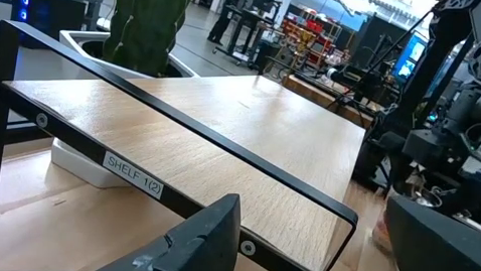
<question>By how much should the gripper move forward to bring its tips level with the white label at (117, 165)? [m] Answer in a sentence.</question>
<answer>Looking down the gripper's axis, the fingertips are behind the white label at (117, 165) by 0.060 m.</answer>
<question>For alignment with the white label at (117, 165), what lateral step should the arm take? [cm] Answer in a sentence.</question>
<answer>The TCP must translate sideways to align with the white label at (117, 165), by 9.8 cm left.</answer>
